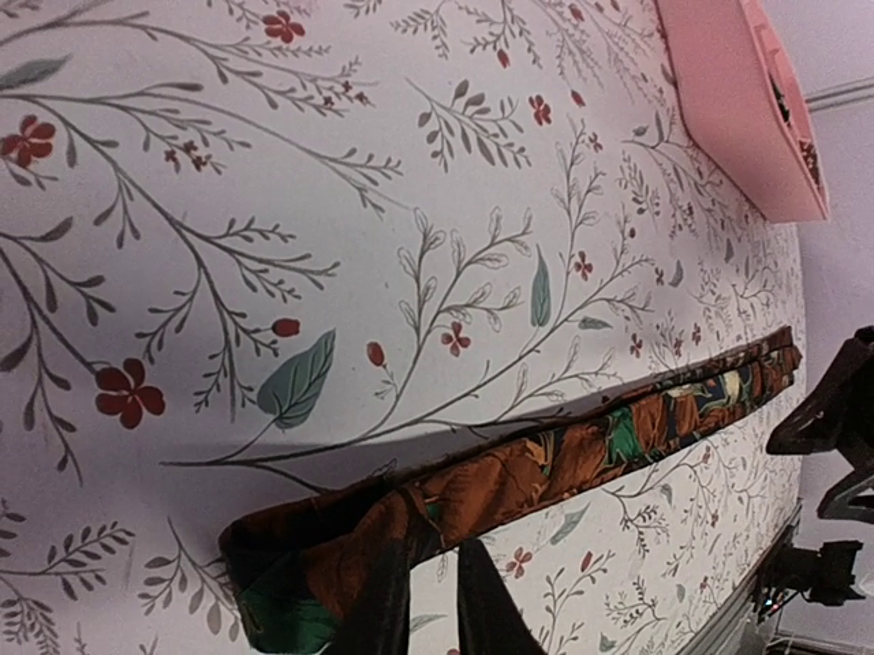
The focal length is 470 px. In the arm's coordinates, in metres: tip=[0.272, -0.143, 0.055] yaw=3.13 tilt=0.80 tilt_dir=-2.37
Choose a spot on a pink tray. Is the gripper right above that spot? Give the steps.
Pink tray: pixel (724, 41)
Where the gripper would land: (336, 499)
Error right in the image ≈ 0.280 m
Error up in the image ≈ 0.289 m
Image right, in the arm's axes = (cos(yaw), sin(yaw)) = (cos(3.13), sin(3.13)) = (-1.000, 0.012)
Image up, in the arm's axes = (-sin(yaw), cos(yaw)) = (-0.012, -1.000)
Move = error right × image right + error up × image up = 0.280 × (-1.000, 0.012) + 0.289 × (-0.012, -1.000) = (-0.283, -0.286) m
New position = tip + move = (0.272, -0.143) + (-0.283, -0.286) = (-0.011, -0.429) m
Length of the move = √((-0.283)² + (-0.286)²) = 0.402 m
Lined up (within 0.02 m)? 0.402 ≥ 0.02, so no
